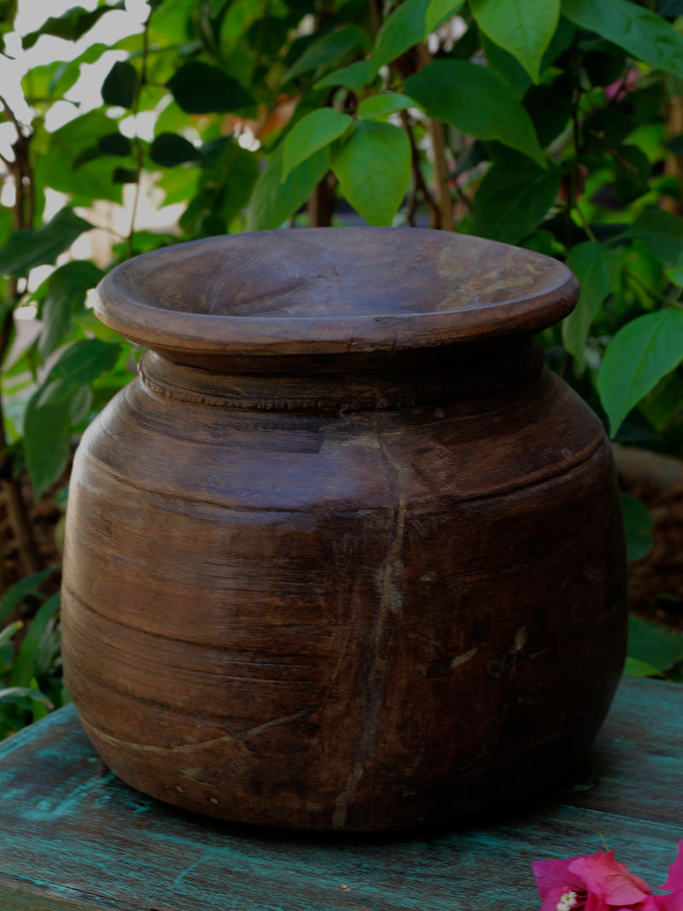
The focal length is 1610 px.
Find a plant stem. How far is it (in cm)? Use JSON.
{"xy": [137, 137], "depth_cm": 99.3}
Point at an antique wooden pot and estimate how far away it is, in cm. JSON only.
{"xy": [341, 533], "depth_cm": 64.7}
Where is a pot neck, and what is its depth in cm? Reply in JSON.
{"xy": [350, 377], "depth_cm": 66.0}
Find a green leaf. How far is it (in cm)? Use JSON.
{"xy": [475, 104], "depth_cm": 83.5}
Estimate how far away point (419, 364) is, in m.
0.660
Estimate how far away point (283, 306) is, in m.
0.800
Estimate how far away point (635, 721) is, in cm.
81.8
